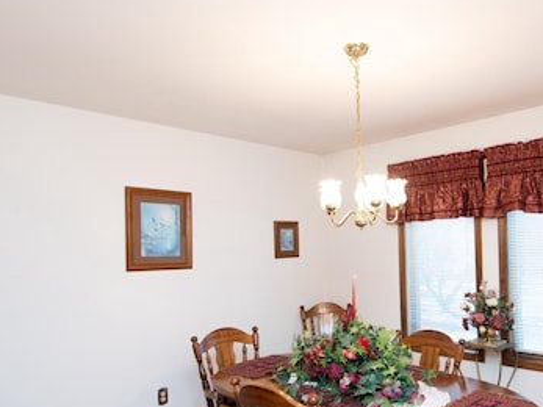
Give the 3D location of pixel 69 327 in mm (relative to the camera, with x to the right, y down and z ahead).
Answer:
(-1287, 822, 3284)

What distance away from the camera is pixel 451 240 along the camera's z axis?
3.75 m

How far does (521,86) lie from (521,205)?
86 cm

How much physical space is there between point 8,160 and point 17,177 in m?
0.11

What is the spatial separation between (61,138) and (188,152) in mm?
909

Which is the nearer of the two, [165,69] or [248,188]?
[165,69]

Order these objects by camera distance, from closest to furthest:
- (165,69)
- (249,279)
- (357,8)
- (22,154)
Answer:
(357,8), (165,69), (22,154), (249,279)

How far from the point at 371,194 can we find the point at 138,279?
2.04 m

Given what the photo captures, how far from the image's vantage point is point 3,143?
10.5 ft

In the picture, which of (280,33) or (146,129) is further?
(146,129)

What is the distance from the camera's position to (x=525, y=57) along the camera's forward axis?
2404 mm

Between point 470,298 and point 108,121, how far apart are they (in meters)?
2.85

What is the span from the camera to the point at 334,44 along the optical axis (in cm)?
234

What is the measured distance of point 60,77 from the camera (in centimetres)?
289

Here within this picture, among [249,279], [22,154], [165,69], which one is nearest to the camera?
[165,69]

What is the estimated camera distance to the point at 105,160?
11.7 feet

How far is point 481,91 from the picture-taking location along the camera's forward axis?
9.60 ft

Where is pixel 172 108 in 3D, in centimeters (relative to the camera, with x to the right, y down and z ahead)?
(-64, -62, 344)

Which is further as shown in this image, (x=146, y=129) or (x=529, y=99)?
(x=146, y=129)

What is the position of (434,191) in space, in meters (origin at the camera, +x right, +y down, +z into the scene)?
(1.35, -0.10, 3.81)

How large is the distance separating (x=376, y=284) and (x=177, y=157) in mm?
2030

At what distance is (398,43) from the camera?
90.5 inches

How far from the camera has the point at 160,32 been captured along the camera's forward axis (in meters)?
2.30
